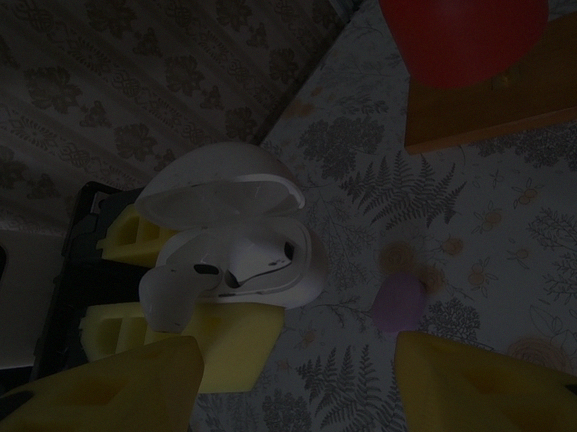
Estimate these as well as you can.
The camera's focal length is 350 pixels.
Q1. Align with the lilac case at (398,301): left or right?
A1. right

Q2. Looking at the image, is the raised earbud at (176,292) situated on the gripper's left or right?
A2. left

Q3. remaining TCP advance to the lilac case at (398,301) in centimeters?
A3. 18.6 cm

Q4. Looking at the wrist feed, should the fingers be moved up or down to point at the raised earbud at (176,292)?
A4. up

